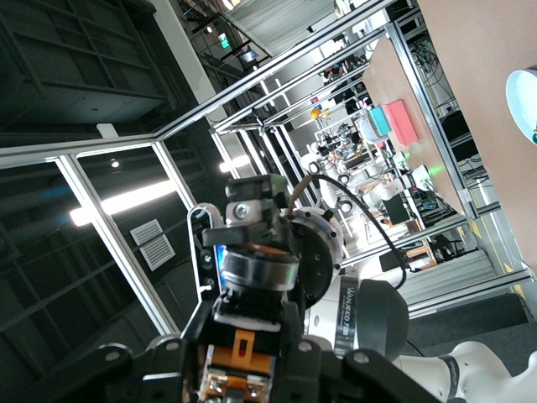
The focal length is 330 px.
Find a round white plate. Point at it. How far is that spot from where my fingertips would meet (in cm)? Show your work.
Where the fingertips would meet: pixel (249, 321), depth ≈ 16.4 cm
Round white plate: pixel (521, 87), depth ≈ 72.3 cm
Forward = object depth - fingertip depth = 72.3 - 16.4 = 55.9 cm
Right of the fingertips ≈ 57.4 cm
Down from the fingertips ≈ -31.8 cm
Straight-line distance = sqrt(forward^2 + right^2 + down^2) = sqrt(55.9^2 + 57.4^2 + (-31.8)^2) = 86.2 cm
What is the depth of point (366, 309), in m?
0.42
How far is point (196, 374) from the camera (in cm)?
12.4
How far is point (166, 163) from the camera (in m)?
1.51
